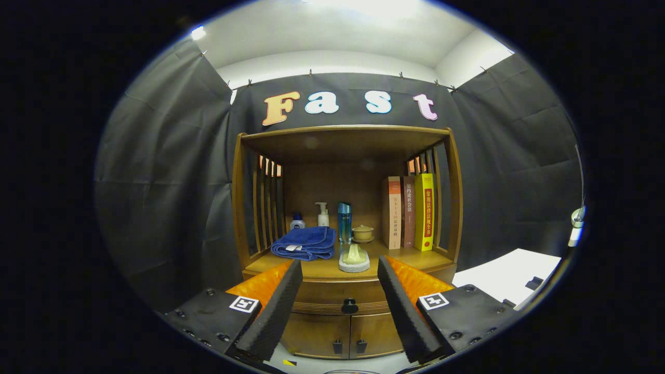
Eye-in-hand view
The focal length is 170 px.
(1) Estimate the extra distance from the camera to the small blue-capped jar @ (x=297, y=221) compared with the countertop @ (x=322, y=269).
Solution: 28.5cm.
(2) Please tell me the depth of the spot at pixel (x=318, y=303) as seen from the camera.
Solution: 34.3cm.
(3) Seen from the camera, which is farther off, the spot at pixel (x=261, y=88) or the dark round knob @ (x=349, y=306)?
Solution: The spot at pixel (x=261, y=88).
